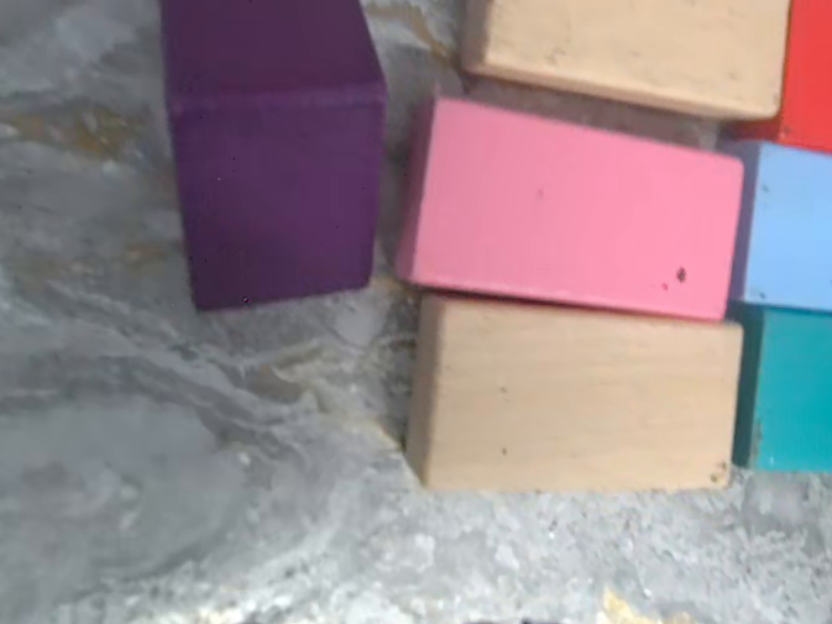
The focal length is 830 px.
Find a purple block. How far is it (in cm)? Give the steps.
Location: (277, 88)
Edges: (170, 119), (385, 95)
Size in the image = sqrt((385 - 170)**2 + (119 - 95)**2) = 216 px
Real size ~ 2.8 cm
Depth = focal length * real size / size in the image = 830 * 2.8 / 216 = 10.8 cm
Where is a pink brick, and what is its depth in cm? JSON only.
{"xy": [556, 211], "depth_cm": 14.2}
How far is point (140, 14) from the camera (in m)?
0.132
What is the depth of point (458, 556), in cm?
15.3
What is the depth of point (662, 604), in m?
0.168
